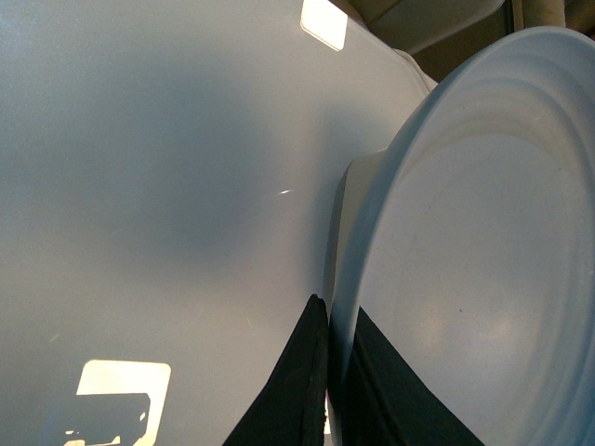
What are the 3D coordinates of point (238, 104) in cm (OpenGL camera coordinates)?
(-6.5, 13.8, -41.2)

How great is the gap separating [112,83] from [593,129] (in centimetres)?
35.8

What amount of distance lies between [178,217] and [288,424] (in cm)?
31.9

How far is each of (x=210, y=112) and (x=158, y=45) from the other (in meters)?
0.08

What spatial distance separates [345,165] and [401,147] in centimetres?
41.2

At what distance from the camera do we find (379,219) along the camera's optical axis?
0.268 feet

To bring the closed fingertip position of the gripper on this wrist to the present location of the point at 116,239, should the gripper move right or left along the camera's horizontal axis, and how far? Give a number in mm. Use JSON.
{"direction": "left", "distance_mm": 166}

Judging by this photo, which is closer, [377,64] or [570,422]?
[570,422]

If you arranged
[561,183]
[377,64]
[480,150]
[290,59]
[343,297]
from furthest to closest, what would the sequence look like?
[377,64], [290,59], [561,183], [480,150], [343,297]

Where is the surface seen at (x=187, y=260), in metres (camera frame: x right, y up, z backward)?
(-0.105, -0.031, -0.355)

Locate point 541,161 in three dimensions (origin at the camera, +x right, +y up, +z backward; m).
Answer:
(0.107, 0.030, -0.162)

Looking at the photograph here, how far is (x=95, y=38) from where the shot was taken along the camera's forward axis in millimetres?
332

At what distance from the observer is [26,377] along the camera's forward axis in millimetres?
273

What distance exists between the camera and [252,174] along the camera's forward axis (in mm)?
410

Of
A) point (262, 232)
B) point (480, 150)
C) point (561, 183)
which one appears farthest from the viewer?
point (262, 232)

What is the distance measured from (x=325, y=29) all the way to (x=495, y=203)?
0.44 m

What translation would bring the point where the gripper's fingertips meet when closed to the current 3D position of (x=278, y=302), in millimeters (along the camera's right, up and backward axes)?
(-29, -60, -305)

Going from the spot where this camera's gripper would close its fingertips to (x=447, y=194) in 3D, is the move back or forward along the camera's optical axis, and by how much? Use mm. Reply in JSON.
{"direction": "forward", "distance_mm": 31}

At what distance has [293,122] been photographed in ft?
1.48

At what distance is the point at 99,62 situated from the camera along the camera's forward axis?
332mm

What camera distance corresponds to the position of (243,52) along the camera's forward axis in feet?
1.39

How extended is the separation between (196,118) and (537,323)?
339mm

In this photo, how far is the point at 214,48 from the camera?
40.3 cm

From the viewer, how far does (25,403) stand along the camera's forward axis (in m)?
0.27

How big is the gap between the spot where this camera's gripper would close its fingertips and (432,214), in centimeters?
5.4

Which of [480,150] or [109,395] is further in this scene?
[109,395]

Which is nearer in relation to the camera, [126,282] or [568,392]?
[568,392]
